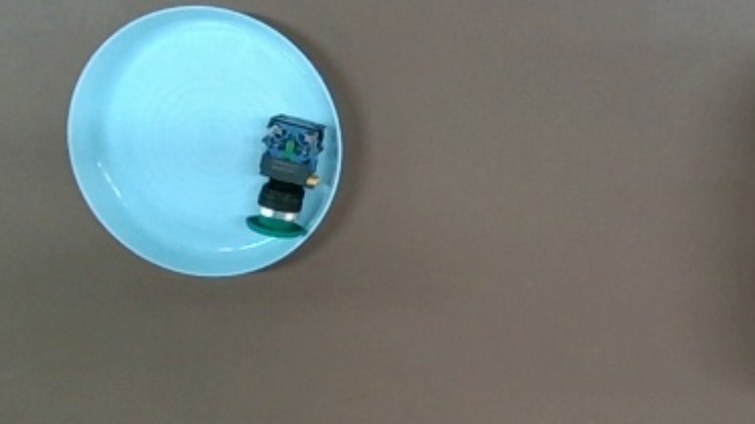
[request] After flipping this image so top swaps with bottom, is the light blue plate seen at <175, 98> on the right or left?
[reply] left
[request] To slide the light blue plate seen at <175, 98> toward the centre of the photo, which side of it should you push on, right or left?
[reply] left
